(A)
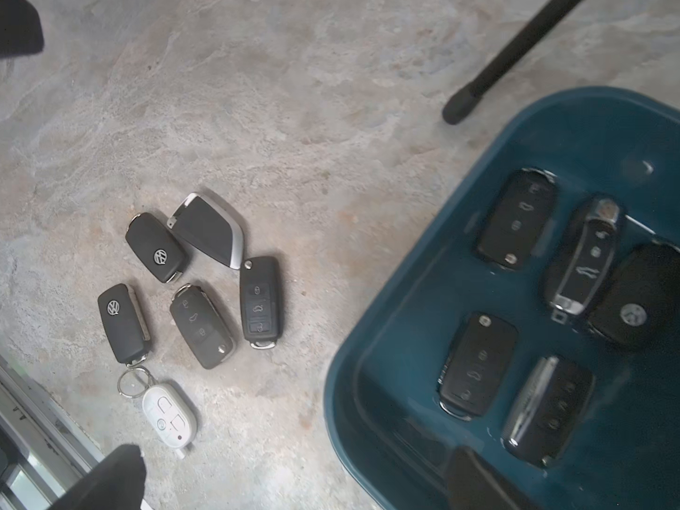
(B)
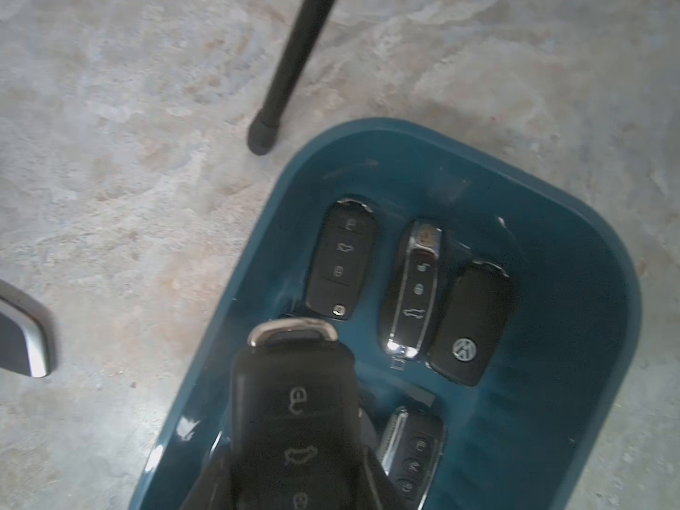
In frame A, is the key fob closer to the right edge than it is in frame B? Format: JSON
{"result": "no"}
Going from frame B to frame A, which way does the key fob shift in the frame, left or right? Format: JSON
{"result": "left"}
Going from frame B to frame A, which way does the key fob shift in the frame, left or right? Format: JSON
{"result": "left"}
